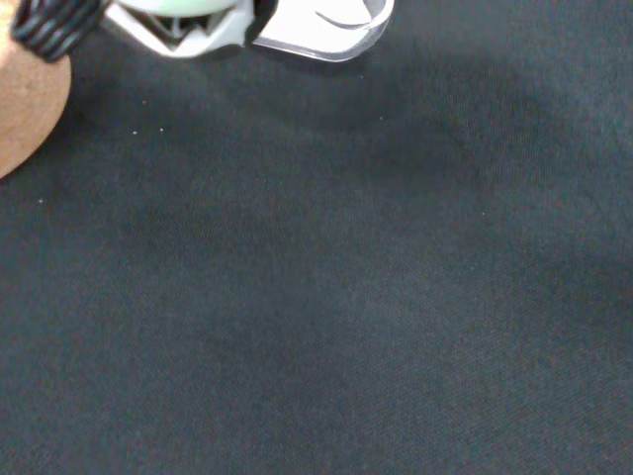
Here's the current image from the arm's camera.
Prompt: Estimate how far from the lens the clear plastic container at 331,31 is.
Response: 17.9 cm

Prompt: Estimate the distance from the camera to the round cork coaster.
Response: 15.4 cm

